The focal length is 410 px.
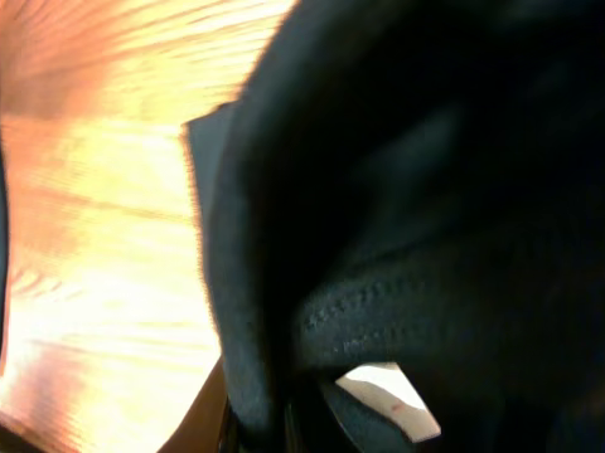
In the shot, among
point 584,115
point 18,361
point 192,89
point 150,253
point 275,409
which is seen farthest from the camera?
point 18,361

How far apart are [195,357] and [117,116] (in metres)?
0.226

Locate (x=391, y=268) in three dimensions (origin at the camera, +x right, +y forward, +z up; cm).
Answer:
(5.2, 24.8, -2.5)

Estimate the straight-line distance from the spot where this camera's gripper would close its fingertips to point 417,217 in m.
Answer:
0.177

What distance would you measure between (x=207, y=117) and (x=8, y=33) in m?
0.262

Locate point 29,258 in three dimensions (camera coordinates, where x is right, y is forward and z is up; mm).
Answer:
(-293, 409, -35)

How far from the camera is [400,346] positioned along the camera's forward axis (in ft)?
0.819

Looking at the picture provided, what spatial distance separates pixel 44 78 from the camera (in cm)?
37.6

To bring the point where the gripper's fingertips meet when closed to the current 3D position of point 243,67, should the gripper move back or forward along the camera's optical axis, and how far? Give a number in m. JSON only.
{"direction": "forward", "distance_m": 0.211}

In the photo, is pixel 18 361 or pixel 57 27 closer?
pixel 57 27

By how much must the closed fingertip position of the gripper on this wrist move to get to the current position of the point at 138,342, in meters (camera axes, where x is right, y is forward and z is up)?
(-0.144, 0.275, -0.075)

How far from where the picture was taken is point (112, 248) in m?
0.368

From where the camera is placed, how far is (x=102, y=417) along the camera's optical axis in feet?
1.300

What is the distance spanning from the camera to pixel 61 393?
0.413 metres

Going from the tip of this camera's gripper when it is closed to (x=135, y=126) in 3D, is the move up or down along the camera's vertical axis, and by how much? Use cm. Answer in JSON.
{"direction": "up", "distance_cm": 12.3}

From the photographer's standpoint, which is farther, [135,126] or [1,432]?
[1,432]

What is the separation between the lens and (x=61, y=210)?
0.386 metres

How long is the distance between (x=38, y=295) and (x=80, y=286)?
6.6cm

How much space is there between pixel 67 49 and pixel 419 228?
35.4cm

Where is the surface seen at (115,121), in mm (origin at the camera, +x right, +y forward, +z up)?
(-168, 351, 95)

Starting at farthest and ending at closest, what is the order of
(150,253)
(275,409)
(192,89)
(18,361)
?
(18,361), (150,253), (192,89), (275,409)

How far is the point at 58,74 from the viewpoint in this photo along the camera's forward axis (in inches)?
14.53

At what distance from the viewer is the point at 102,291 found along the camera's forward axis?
1.240 feet

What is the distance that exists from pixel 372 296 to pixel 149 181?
0.216 m

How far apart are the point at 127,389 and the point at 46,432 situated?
147 millimetres

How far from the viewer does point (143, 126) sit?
0.342 metres

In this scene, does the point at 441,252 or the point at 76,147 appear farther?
the point at 76,147
